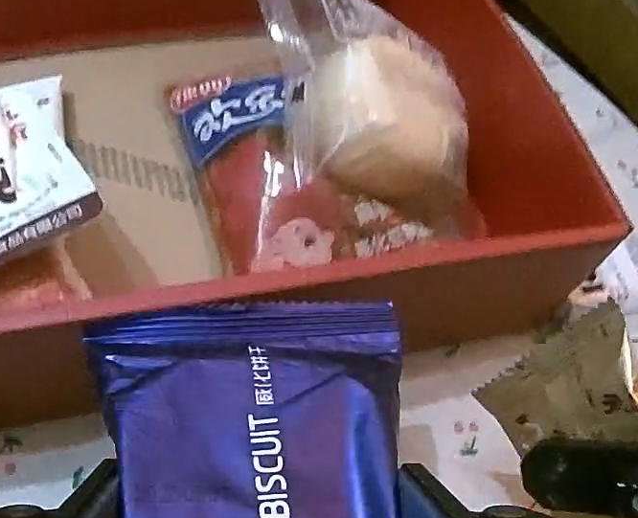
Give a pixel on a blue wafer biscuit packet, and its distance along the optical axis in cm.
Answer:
(261, 492), 13.6 cm

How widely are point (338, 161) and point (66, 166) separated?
8.8 cm

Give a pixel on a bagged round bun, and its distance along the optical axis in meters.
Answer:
(385, 119), 0.231 meters

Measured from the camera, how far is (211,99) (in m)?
0.276

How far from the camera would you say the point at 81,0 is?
284mm

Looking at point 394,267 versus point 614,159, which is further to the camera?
point 614,159

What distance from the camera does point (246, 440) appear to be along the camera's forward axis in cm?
14.3

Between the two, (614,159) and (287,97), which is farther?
(614,159)

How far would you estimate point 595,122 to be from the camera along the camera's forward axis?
1.173 feet

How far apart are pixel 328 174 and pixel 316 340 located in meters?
0.091

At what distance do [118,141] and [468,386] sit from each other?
166 mm

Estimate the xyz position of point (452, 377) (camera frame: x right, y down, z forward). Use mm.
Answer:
(49, 42, 254)

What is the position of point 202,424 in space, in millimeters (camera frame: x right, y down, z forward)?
(-24, 34, 145)

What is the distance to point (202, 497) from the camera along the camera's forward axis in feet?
0.438

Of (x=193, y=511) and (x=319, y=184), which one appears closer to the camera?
(x=193, y=511)

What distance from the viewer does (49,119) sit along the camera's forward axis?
25.4 centimetres

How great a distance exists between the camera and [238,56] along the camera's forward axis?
31.8 cm

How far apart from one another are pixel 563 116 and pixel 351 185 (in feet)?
0.265

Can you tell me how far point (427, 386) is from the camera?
9.84 inches
